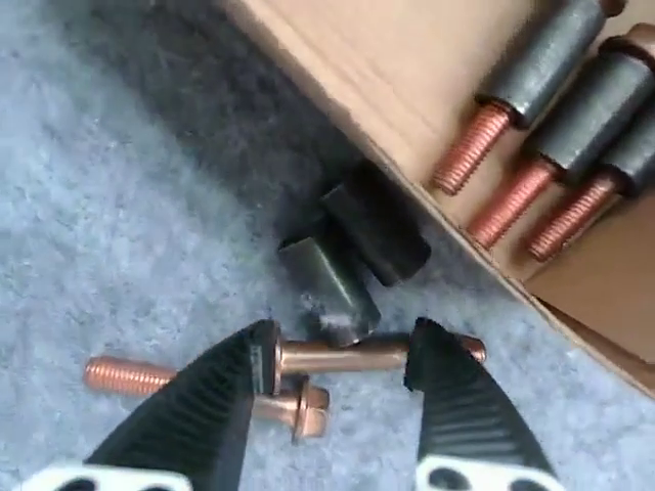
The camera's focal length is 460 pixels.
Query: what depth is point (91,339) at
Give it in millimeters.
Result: 149
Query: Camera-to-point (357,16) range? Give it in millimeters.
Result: 137
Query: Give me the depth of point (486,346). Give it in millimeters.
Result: 162
